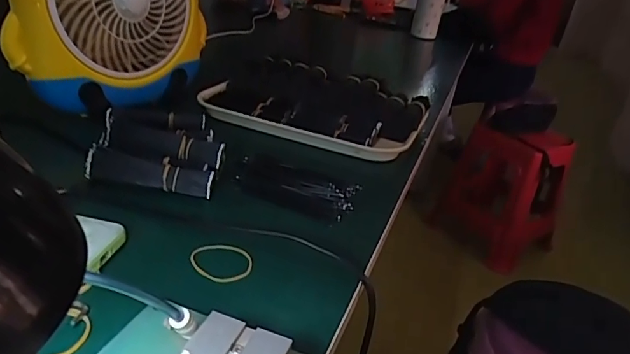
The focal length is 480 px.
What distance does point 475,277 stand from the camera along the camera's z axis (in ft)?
6.137

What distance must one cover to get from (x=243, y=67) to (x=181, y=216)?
0.362 m

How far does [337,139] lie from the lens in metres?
0.574

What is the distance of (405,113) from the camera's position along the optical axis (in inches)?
26.00

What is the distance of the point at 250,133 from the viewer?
635 mm

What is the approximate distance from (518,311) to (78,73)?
70.3cm

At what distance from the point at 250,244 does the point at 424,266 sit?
1.596 m

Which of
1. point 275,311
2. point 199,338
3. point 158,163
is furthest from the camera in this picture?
point 158,163

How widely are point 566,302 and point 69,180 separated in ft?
2.321

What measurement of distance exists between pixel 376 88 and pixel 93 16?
37.8cm

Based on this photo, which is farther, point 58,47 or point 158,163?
point 58,47

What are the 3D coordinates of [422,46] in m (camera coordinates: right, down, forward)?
(0.325, -0.394, 1.430)

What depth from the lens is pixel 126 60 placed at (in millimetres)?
601

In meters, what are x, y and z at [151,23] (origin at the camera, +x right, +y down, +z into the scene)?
(-0.210, -0.197, 0.610)

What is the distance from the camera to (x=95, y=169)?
0.442m

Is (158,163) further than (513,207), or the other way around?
(513,207)

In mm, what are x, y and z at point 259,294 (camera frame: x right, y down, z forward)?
(-42, 89, 361)

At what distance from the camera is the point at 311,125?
0.679 metres

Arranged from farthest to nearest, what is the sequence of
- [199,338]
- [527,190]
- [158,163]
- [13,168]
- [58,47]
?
[527,190]
[58,47]
[158,163]
[199,338]
[13,168]

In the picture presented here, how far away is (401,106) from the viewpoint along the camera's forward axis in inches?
26.91

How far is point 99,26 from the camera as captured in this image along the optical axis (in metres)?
0.558

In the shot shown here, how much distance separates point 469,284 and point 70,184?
1.701 meters

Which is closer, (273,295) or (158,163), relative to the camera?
(273,295)
